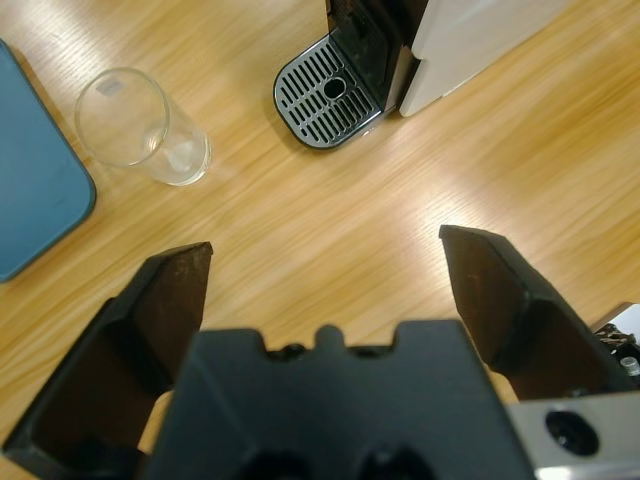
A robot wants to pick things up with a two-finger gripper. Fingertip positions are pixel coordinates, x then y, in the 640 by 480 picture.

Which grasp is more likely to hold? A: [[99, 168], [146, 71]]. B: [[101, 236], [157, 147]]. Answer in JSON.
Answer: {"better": "A", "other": "slips"}

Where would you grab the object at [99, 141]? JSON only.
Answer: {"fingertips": [[112, 177], [165, 78]]}

